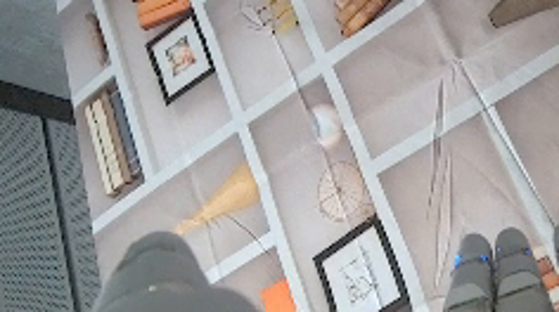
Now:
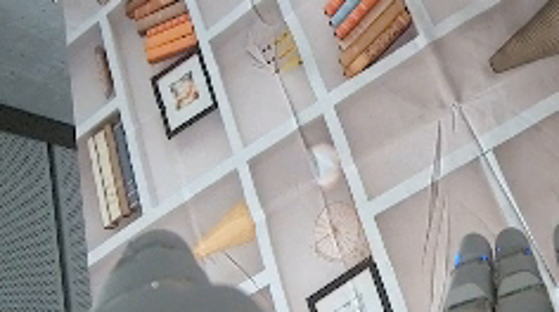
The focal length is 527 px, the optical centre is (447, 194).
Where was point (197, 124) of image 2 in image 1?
[196, 88]
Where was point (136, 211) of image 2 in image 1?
[138, 178]
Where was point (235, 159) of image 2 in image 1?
[235, 123]
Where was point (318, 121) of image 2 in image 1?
[317, 82]
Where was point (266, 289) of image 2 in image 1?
[273, 250]
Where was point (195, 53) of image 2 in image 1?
[189, 16]
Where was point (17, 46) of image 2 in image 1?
[5, 18]
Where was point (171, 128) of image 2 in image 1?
[169, 94]
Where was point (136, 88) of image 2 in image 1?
[131, 54]
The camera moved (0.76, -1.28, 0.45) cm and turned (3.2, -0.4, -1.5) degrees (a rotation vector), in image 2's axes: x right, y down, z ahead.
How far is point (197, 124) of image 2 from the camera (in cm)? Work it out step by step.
In image 1: (196, 88)
Lens distortion: small, but non-square pixels can throw off triangulation
Depth: about 73.3 cm
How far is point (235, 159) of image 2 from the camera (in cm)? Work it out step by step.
In image 1: (235, 123)
Lens distortion: small, but non-square pixels can throw off triangulation
Depth: about 69.6 cm
